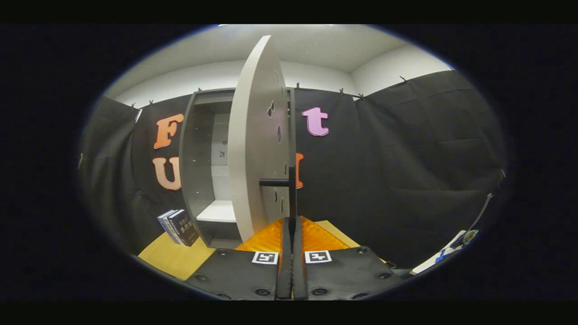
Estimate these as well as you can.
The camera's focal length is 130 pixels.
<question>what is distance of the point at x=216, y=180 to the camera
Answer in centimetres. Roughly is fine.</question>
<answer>71 centimetres</answer>
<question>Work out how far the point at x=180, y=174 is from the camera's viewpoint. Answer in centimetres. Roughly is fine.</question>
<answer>37 centimetres</answer>
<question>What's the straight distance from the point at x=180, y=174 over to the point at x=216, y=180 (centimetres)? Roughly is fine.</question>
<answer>35 centimetres</answer>
